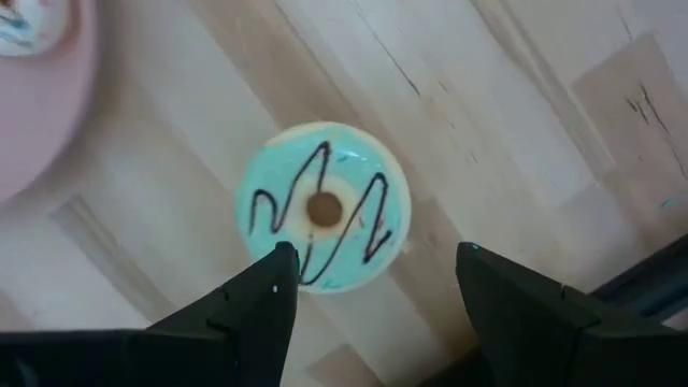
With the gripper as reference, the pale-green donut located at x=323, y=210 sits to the left.
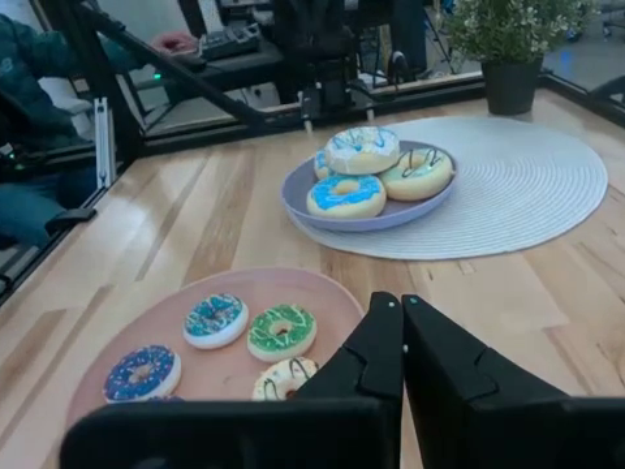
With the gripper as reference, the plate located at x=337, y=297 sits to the left.
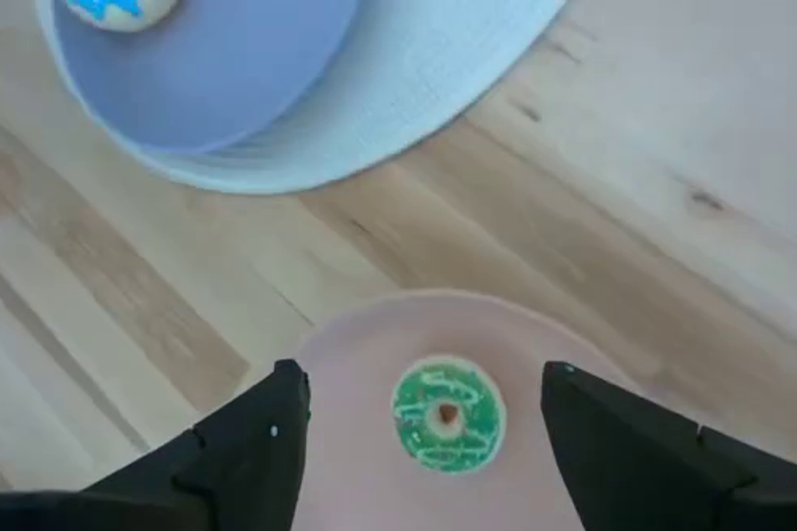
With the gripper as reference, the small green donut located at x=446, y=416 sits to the right.
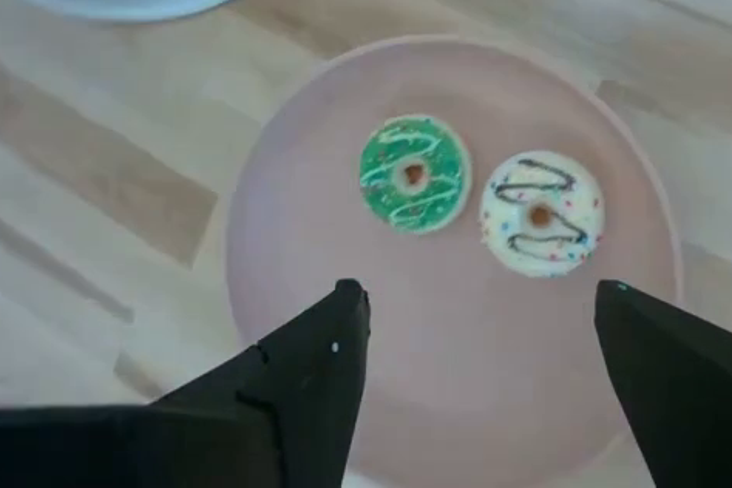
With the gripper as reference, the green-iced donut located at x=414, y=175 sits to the left.
